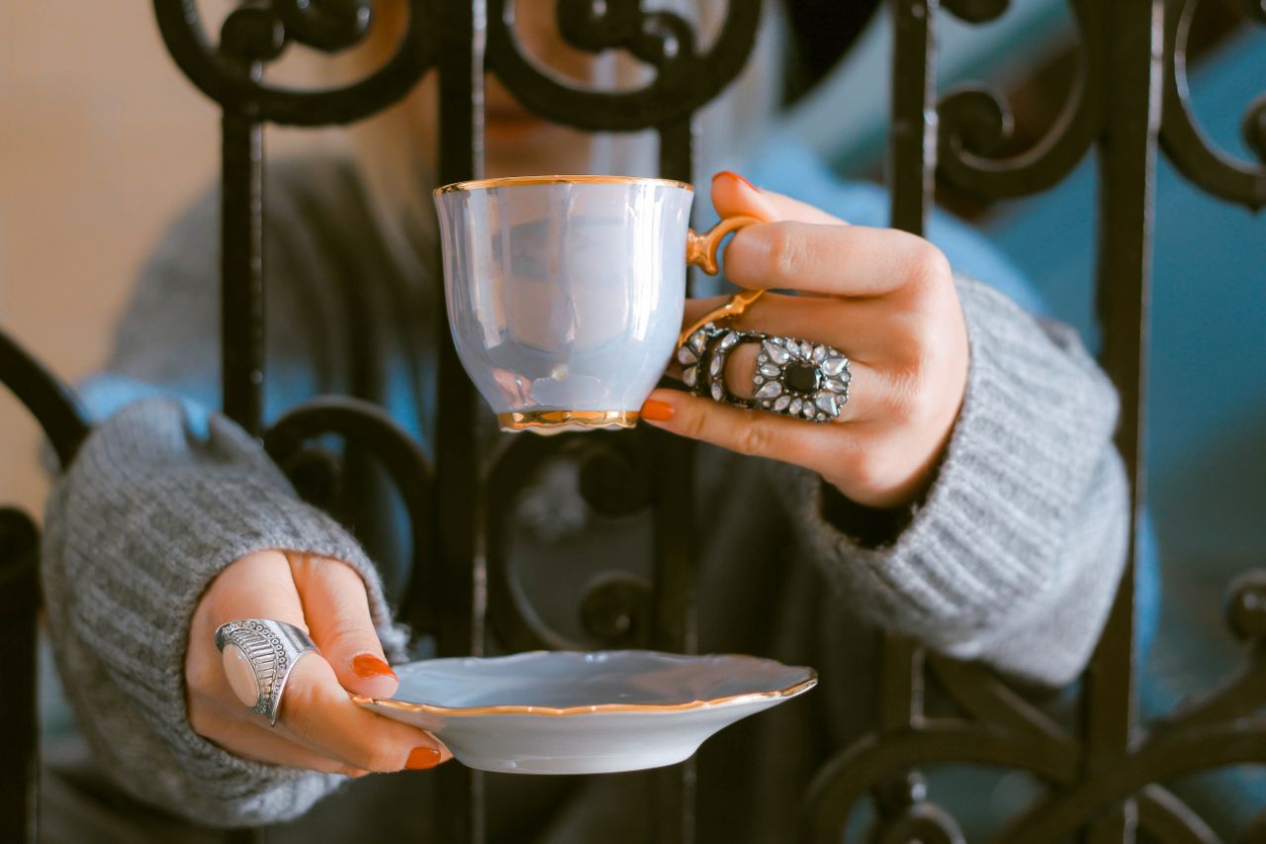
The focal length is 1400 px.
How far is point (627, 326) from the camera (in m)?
0.437
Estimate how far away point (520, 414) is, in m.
0.455
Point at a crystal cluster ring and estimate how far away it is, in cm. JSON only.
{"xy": [772, 375], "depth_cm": 45.9}
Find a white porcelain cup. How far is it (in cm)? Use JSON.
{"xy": [570, 290], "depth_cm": 43.0}
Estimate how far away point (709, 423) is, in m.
0.481
